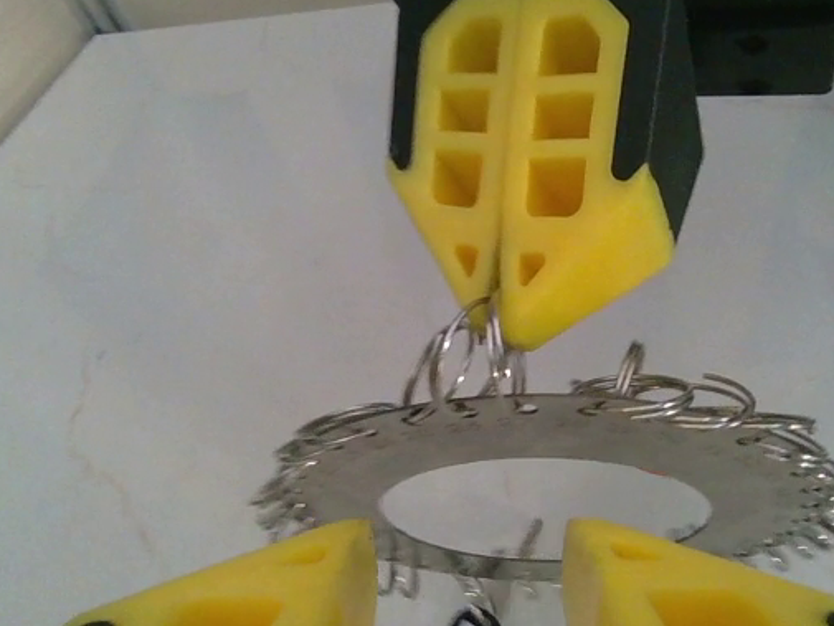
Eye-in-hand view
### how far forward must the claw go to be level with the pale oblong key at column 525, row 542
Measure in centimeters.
14.2

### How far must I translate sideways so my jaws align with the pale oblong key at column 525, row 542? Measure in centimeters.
2.7 to the right

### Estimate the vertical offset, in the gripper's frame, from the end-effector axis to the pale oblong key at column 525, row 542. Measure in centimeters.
14.1 down

